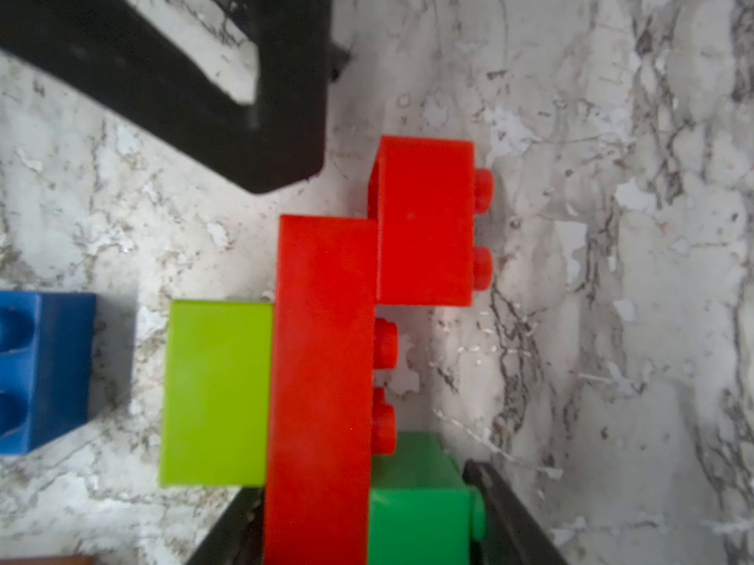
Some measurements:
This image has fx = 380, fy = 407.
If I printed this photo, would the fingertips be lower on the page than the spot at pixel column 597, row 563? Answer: No.
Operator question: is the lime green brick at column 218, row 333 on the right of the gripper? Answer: No.
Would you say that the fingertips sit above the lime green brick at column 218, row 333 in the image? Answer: No.
